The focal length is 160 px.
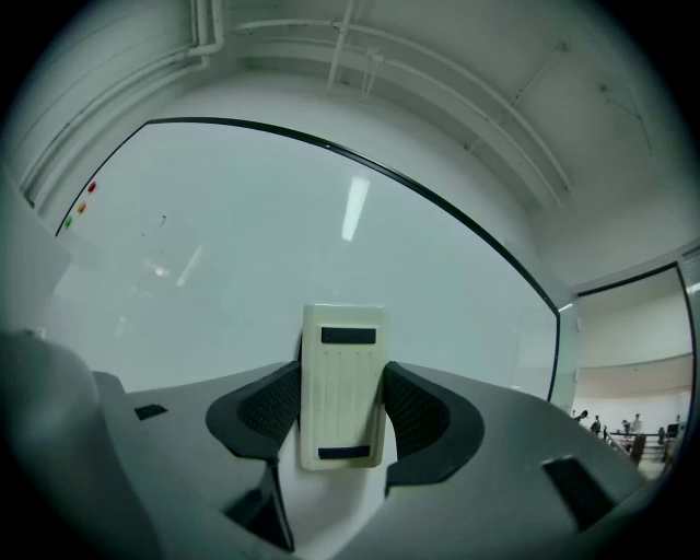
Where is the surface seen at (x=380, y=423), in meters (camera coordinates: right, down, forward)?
(0.020, 0.091, 0.083)

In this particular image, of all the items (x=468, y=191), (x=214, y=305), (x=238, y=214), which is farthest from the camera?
(x=468, y=191)

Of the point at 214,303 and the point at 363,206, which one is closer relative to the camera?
the point at 214,303

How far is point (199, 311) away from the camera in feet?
0.327

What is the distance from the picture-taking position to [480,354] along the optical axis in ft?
0.434

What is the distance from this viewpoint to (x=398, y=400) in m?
0.073

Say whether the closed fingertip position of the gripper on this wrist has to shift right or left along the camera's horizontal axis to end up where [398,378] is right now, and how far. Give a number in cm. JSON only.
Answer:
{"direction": "right", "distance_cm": 3.3}

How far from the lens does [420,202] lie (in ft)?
0.563

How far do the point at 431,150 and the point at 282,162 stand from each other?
124.5cm

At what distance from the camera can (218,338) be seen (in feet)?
0.320

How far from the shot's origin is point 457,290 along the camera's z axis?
14.7cm

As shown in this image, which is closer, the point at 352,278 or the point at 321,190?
the point at 352,278

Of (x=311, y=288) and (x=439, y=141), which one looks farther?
(x=439, y=141)

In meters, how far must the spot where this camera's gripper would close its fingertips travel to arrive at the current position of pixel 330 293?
0.045

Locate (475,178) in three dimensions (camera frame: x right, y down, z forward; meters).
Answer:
(0.979, -0.772, 0.969)

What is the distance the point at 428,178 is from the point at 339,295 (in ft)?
3.194

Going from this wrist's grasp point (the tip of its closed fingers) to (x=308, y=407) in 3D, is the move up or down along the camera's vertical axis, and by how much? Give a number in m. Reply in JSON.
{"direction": "down", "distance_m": 0.023}

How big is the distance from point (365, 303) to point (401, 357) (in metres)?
0.052

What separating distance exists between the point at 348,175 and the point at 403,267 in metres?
0.116

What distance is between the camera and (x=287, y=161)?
0.511 feet

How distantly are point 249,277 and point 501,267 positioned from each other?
0.939 ft

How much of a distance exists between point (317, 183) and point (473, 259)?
191mm

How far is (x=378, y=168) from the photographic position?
0.176m

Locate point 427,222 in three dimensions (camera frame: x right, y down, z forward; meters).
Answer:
(0.086, -0.061, 0.164)

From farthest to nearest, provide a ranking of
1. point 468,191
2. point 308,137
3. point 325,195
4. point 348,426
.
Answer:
1. point 468,191
2. point 308,137
3. point 325,195
4. point 348,426

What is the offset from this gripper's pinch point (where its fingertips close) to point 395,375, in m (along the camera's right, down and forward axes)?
(0.032, -0.001, -0.027)

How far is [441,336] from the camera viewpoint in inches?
5.12
